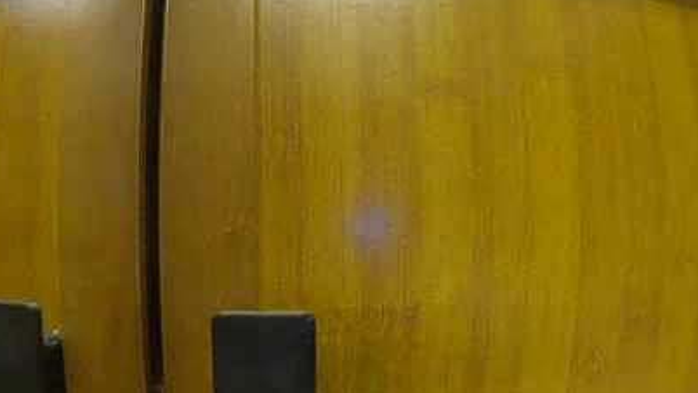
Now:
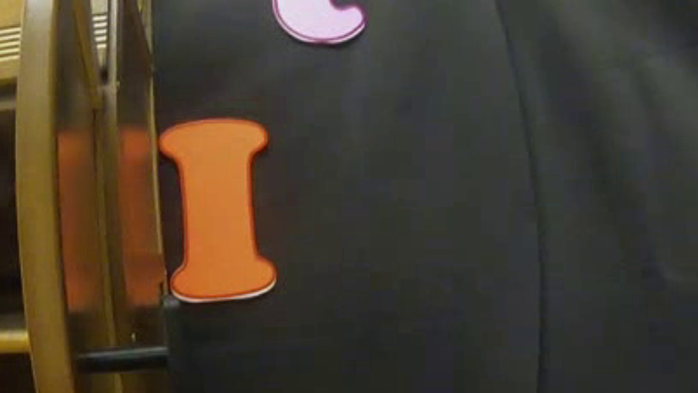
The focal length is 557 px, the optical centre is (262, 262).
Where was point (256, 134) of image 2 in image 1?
hidden
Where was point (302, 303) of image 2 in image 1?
hidden
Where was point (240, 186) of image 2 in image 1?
hidden
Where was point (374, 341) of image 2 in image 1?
out of view
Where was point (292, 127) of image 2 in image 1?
hidden
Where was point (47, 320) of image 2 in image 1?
moved
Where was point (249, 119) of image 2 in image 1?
hidden
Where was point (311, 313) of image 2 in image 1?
hidden
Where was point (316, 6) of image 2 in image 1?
out of view
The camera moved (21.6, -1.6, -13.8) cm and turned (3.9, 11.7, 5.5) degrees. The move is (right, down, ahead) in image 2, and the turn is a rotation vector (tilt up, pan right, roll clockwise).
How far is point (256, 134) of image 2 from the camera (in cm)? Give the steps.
In image 1: hidden, so can't triangulate
Estimated depth: about 58.6 cm
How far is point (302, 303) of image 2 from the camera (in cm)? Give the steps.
In image 1: hidden, so can't triangulate
Estimated depth: about 59.1 cm
